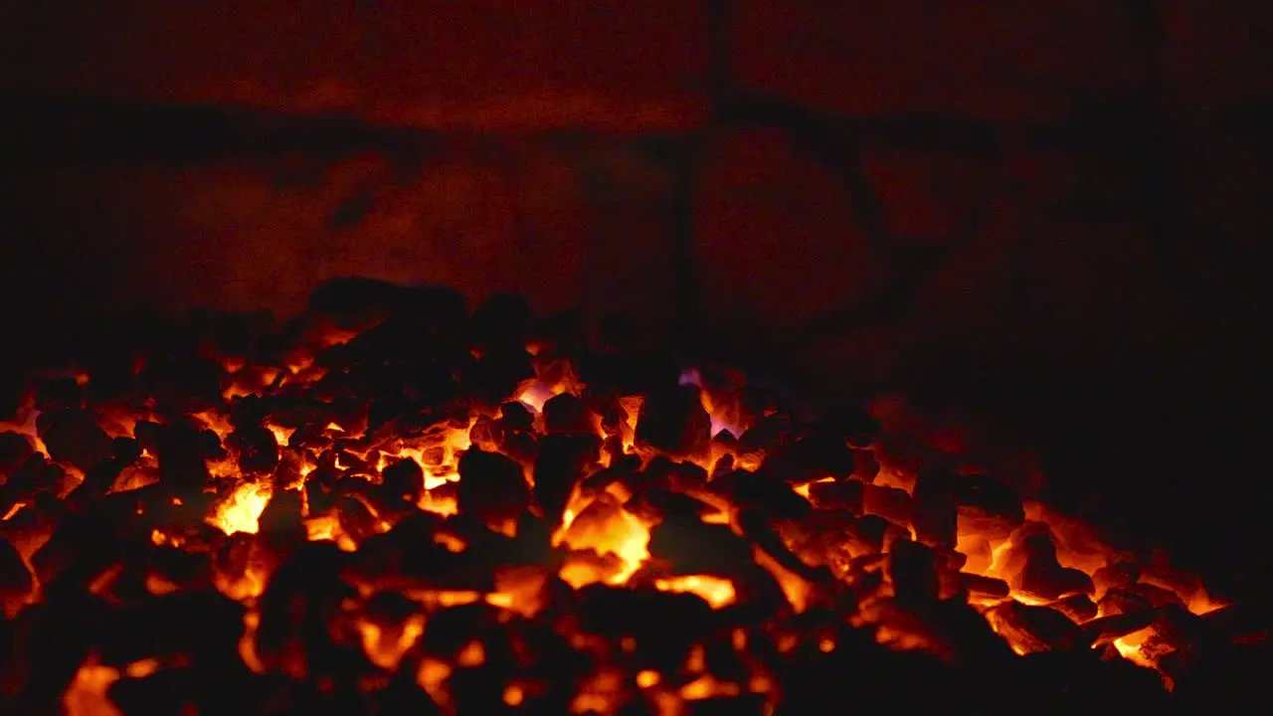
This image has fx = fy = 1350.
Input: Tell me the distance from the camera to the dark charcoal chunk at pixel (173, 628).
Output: ~20.4in
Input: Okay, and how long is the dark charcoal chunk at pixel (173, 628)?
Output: ~2.2in
